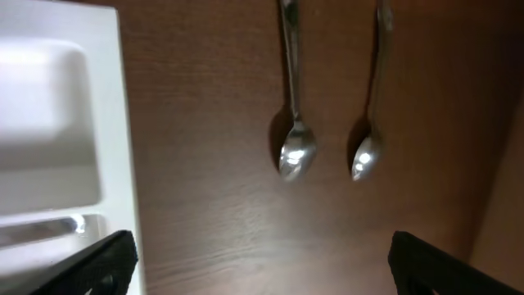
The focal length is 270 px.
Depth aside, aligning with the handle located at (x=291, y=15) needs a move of 27 mm right and 79 mm up.
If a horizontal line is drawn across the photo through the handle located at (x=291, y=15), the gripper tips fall below it.
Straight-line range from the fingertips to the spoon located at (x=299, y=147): 176 mm.
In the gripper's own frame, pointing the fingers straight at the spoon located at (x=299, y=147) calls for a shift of 38 mm right and 39 mm down.
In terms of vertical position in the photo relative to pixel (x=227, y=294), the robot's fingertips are further up.
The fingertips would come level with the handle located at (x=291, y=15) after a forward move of 184 mm.
